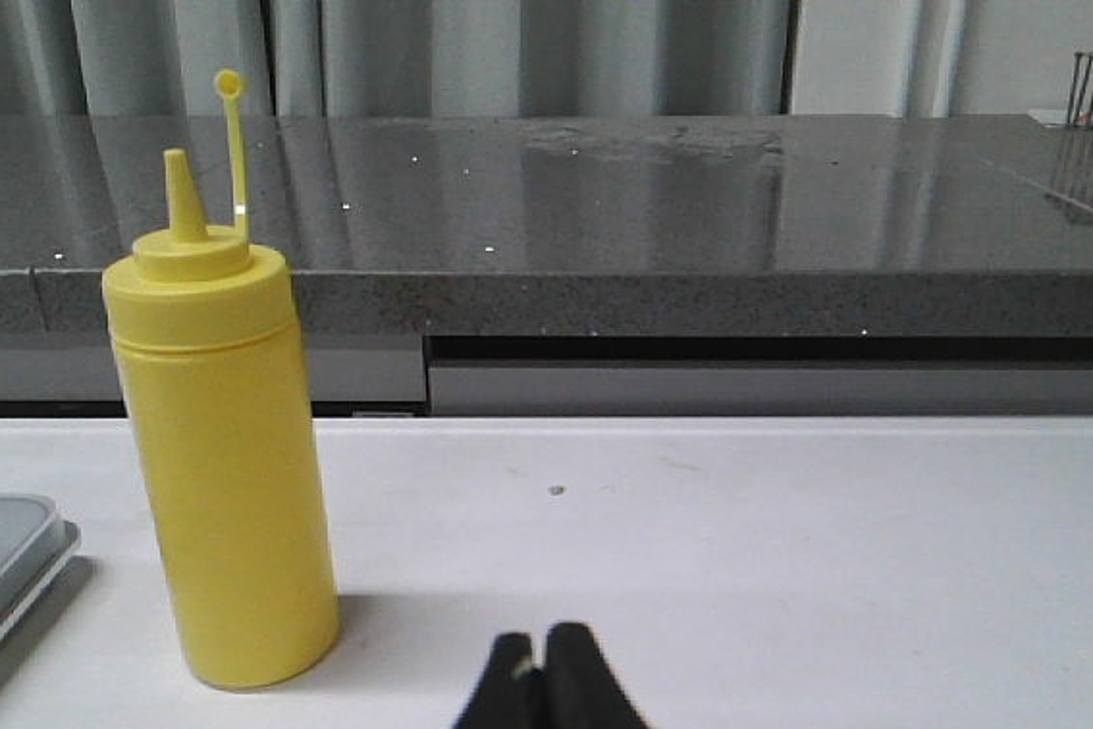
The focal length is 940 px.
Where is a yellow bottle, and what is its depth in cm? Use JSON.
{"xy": [224, 446], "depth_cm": 31.8}
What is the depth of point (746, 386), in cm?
57.5
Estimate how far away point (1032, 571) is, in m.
0.426
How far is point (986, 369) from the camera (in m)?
0.567
